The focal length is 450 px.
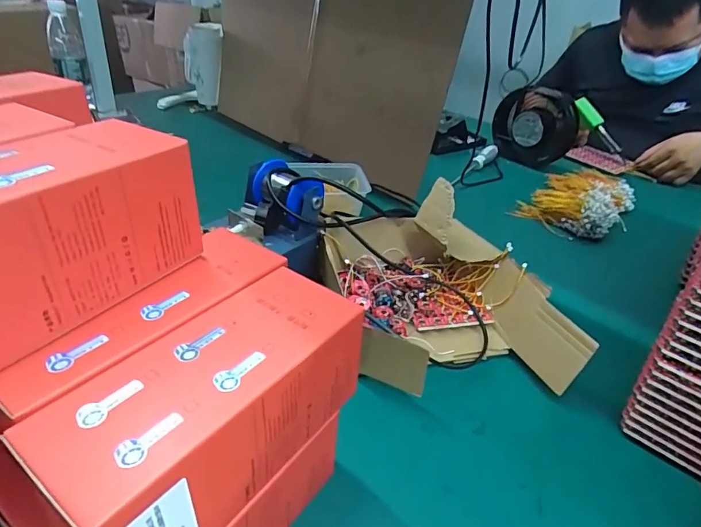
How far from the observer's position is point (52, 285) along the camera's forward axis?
9.52 inches

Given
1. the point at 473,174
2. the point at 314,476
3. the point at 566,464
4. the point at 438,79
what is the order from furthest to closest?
the point at 438,79 > the point at 473,174 > the point at 566,464 > the point at 314,476

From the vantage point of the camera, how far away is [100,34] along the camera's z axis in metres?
1.11

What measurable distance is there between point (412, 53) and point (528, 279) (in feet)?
2.74

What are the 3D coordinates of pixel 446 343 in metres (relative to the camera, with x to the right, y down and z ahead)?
(0.106, 0.089, 0.502)

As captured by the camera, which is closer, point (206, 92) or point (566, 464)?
point (566, 464)

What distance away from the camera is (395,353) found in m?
0.41

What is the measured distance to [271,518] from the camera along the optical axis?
0.30 meters

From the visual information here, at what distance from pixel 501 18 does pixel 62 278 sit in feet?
2.31

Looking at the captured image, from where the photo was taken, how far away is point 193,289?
11.93 inches

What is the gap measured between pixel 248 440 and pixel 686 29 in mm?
1061

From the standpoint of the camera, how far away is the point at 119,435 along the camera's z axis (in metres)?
0.21

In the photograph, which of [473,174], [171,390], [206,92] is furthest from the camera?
[206,92]

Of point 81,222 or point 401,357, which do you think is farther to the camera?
point 401,357

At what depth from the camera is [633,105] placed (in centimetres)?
103.3

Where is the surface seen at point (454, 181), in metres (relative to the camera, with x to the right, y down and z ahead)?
(0.202, -0.159, 0.876)

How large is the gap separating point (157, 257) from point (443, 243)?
33.9 cm

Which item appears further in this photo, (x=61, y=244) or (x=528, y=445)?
(x=528, y=445)

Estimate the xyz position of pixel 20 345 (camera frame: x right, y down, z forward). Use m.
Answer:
(-0.173, 0.043, 0.237)

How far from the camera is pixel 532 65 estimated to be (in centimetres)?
92.5

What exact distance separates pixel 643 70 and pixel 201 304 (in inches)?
41.39

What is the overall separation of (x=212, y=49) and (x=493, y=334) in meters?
0.87

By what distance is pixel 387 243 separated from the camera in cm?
59.1
